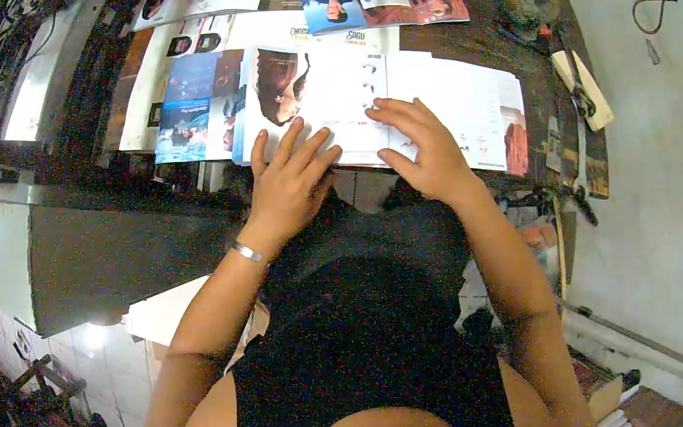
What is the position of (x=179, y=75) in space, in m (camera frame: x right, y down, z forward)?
(-0.277, -0.242, 0.418)

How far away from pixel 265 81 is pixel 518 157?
42.0 cm

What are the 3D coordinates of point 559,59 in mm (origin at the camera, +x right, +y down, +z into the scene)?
(449, -314, 420)

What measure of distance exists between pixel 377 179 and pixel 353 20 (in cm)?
27.8

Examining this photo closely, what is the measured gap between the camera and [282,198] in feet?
1.237

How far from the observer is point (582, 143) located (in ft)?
1.404

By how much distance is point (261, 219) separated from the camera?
0.381m

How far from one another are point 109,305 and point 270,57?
0.503 metres

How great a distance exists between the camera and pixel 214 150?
413 millimetres

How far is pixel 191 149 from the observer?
414 mm

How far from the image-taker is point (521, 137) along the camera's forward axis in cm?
43.0

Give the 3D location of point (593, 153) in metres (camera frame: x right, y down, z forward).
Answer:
(0.511, -0.124, 0.429)

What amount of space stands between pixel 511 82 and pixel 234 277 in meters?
0.542

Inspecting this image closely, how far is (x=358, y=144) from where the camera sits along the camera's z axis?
41.7 centimetres

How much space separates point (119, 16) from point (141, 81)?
211 mm

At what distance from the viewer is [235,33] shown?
424 mm

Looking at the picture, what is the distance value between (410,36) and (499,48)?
171 mm

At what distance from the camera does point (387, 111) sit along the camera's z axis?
35.9 cm
